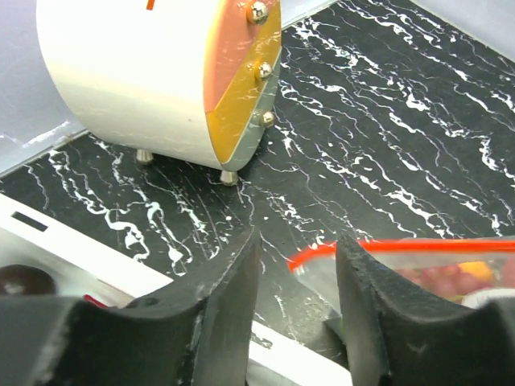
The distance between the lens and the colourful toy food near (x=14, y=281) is 345mm.
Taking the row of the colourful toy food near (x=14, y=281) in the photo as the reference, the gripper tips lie above it.
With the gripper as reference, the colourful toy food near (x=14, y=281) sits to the left.
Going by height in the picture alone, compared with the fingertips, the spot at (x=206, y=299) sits lower.
